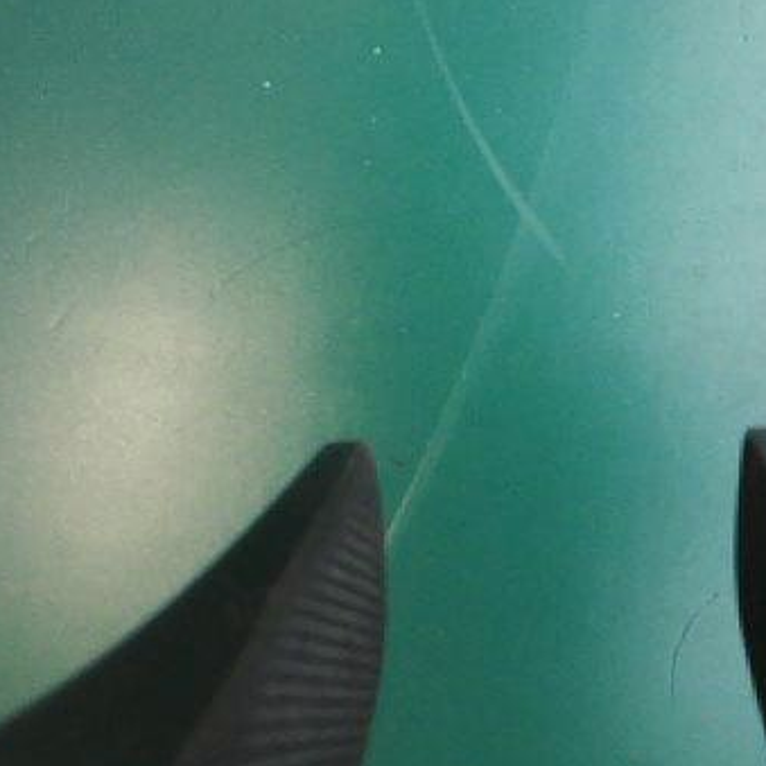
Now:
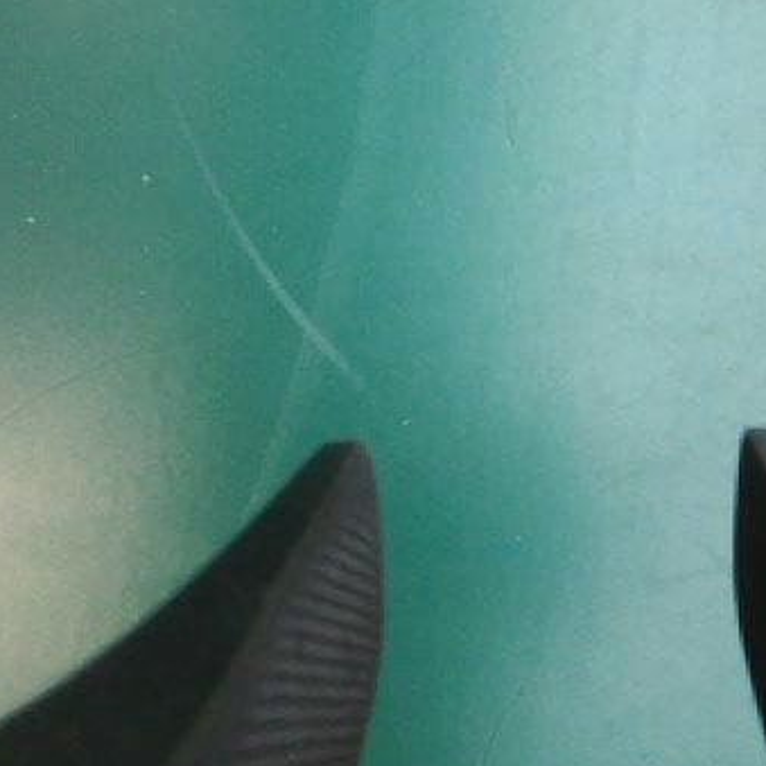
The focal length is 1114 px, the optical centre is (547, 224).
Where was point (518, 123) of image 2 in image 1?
[753, 17]
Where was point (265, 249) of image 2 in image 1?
[486, 130]
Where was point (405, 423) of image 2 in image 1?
[616, 317]
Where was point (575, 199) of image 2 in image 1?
out of view
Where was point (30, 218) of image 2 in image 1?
[262, 81]
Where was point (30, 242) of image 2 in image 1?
[261, 105]
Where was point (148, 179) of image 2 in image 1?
[375, 51]
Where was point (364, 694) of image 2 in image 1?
on the gripper
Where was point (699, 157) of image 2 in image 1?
out of view
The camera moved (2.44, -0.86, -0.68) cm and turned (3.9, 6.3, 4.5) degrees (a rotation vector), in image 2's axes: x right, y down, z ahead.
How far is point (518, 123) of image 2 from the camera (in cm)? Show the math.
Match in image 1: (753, 17)
Lens distortion: small
With the camera's turn undone = (753, 17) rotated by (-3.9, -6.3, -4.5) degrees = (613, 86)
Shift in x = 613 - 518 = 95 px
Pixels from centre = 613 - 547 = 66 px
Depth = (focal length * move right - pixels from centre * move ahead) / shift = (1114 * 2.44 - 66 * (-0.68)) / 95 = (2718.16 - (-44.88)) / 95 = 2763.04 / 95 = 29.1 cm
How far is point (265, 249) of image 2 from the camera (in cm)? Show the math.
Match in image 1: (486, 130)
Lens distortion: small
With the camera's turn undone = (486, 130) rotated by (-3.9, -6.3, -4.5) degrees = (358, 215)
Shift in x = 358 - 265 = 93 px
Pixels from centre = 358 - 547 = -189 px
Depth = (focal length * move right - pixels from centre * move ahead) / shift = (1114 * 2.44 - (-189) * (-0.68)) / 93 = (2718.16 - 128.52) / 93 = 2589.64 / 93 = 27.8 cm
